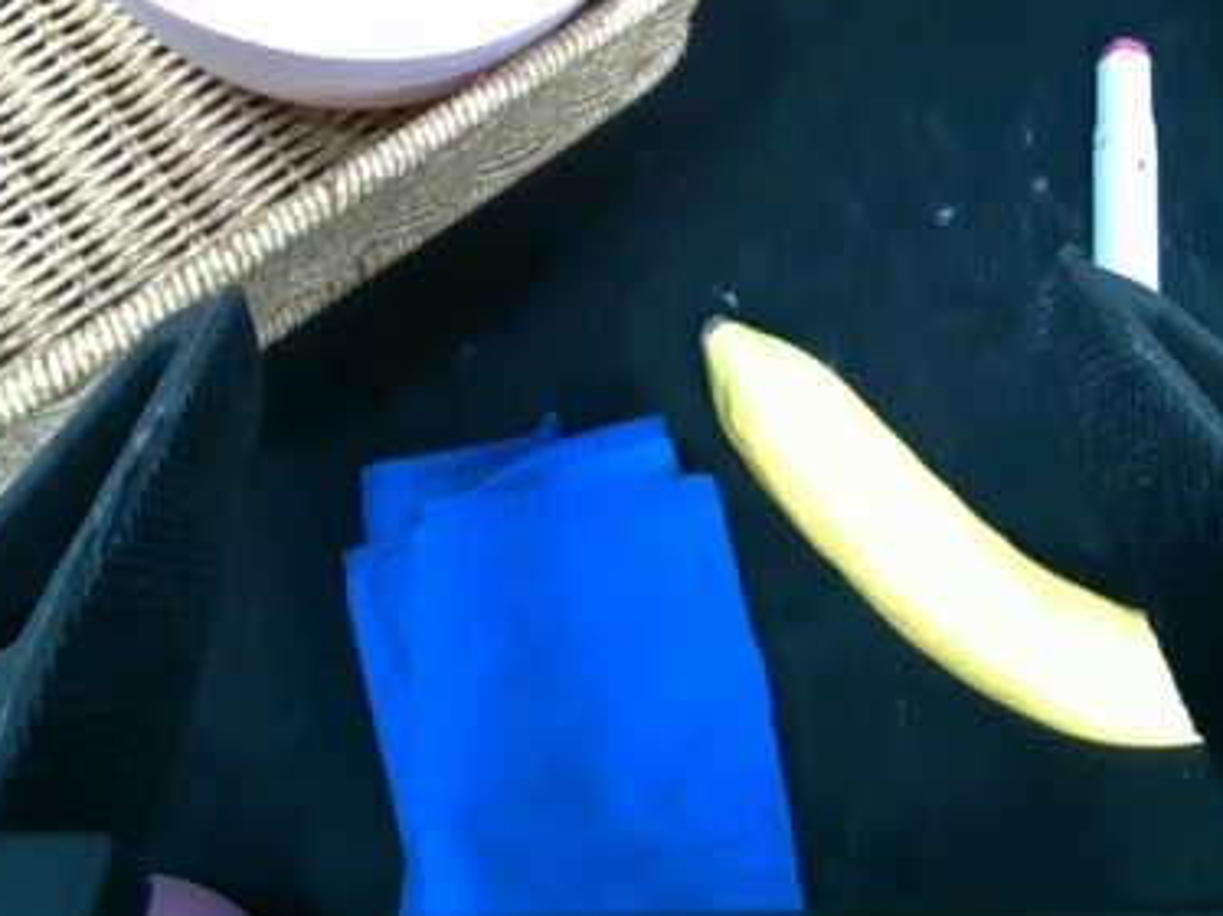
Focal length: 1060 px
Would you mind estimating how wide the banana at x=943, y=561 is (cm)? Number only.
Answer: 3.6
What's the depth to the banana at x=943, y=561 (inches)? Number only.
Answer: 10.5
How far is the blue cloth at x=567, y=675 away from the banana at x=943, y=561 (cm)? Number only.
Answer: 10.3
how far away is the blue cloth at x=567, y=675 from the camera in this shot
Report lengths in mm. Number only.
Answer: 233
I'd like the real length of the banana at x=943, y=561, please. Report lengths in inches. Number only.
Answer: 5.9
